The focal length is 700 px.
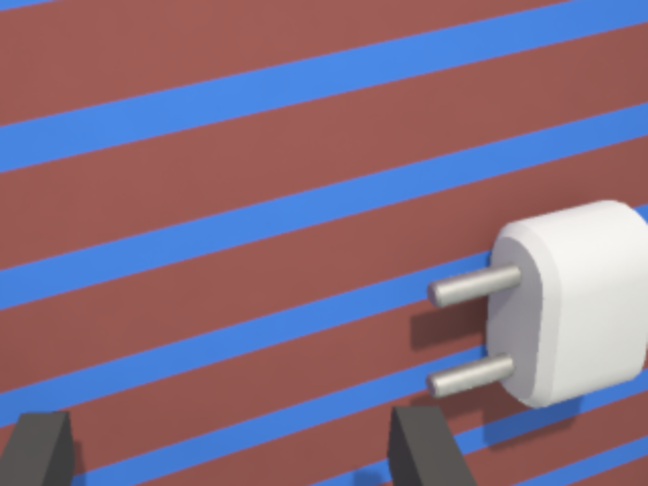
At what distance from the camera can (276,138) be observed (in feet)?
0.343

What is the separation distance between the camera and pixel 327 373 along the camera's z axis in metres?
0.129

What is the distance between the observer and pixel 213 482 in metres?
0.131

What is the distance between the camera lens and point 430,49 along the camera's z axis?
4.25 inches

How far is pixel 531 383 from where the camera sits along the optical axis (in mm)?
126

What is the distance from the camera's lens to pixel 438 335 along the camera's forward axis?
0.443 ft

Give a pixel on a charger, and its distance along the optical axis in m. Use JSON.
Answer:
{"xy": [559, 304], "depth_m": 0.116}

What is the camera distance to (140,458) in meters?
0.122

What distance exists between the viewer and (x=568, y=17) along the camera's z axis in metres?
0.115
